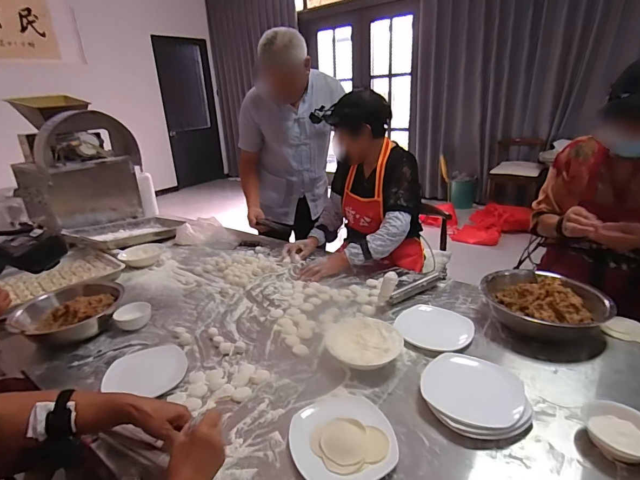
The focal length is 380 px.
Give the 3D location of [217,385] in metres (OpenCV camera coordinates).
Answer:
(-0.224, 0.314, 0.808)

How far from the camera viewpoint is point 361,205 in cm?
139.1

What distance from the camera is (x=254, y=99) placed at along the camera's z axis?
4.865 ft

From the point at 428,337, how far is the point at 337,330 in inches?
8.73

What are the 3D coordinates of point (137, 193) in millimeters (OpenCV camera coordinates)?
(-891, -225, 1807)

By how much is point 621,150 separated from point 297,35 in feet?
3.402

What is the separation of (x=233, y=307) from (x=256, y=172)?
0.719 m

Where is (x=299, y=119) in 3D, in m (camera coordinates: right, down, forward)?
(-0.088, -0.488, 1.532)

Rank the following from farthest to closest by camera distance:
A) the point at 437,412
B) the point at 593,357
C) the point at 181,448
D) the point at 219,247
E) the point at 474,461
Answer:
1. the point at 219,247
2. the point at 593,357
3. the point at 437,412
4. the point at 474,461
5. the point at 181,448

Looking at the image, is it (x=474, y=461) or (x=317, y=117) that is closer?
(x=474, y=461)

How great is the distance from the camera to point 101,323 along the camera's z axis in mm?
1005

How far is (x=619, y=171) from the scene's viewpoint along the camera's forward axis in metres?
1.059

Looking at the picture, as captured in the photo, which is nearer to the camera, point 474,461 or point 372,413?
point 474,461

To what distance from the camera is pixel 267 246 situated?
59.87 inches

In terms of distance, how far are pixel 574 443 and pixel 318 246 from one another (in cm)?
97.0

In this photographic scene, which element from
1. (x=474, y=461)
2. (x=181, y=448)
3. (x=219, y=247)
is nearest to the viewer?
(x=181, y=448)

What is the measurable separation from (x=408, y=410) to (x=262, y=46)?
1227mm

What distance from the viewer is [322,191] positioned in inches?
68.73

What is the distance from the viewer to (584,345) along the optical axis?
0.891 meters

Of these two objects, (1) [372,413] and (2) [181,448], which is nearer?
(2) [181,448]

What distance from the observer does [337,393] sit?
0.778m

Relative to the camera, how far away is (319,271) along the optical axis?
1.231m

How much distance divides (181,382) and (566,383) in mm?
796
